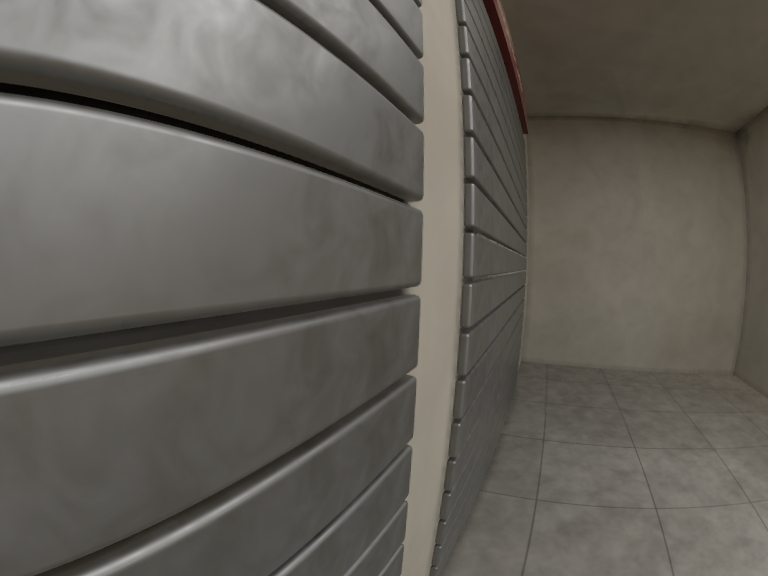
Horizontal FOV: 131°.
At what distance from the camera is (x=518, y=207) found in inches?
67.62

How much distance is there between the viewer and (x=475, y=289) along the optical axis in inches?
28.92

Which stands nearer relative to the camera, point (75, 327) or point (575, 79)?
point (75, 327)

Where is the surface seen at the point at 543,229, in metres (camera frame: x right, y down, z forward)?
(1.661, -0.609, 3.192)

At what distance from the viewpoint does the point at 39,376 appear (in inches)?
3.12

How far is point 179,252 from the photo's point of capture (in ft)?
0.464

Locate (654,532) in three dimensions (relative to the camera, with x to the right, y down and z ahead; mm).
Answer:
(1098, 993, 779)

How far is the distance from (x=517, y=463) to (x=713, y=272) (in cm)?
304.9

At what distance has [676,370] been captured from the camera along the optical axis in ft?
8.324

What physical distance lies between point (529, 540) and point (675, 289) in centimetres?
306.7

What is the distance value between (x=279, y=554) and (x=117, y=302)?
8.99 inches

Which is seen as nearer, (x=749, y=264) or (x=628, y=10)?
(x=628, y=10)

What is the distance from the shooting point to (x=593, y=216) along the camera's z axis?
292.9 cm

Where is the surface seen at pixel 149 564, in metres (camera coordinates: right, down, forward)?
(-0.129, 0.152, 0.106)

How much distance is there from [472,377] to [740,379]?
12.505 feet

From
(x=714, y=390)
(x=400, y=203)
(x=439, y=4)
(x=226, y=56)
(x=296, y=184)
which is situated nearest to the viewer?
(x=226, y=56)

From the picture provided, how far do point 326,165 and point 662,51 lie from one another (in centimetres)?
290.2

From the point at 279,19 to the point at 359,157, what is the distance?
0.453 feet

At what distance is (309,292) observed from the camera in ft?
0.767

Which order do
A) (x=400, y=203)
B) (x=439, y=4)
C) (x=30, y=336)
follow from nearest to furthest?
(x=30, y=336) < (x=400, y=203) < (x=439, y=4)

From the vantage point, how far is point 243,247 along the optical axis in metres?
0.178

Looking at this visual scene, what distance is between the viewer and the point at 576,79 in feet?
7.193

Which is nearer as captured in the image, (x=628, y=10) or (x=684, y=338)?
(x=628, y=10)
